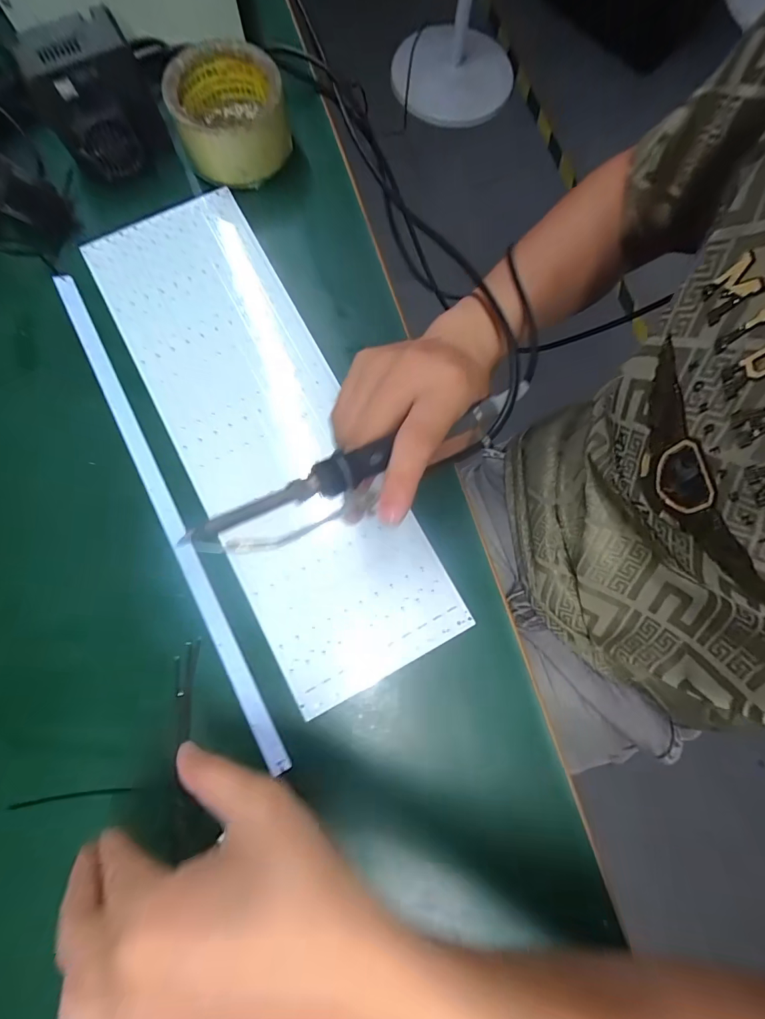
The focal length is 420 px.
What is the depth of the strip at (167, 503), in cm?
30.2
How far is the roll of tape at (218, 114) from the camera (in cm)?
35.0
